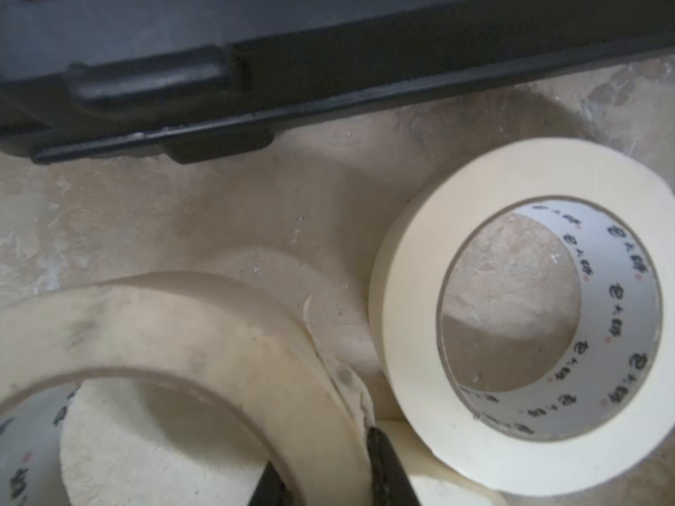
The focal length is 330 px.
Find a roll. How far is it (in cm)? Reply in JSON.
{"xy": [543, 439], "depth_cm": 11.9}
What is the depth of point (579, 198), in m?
0.115
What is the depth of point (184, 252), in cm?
14.5
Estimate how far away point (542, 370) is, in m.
0.152
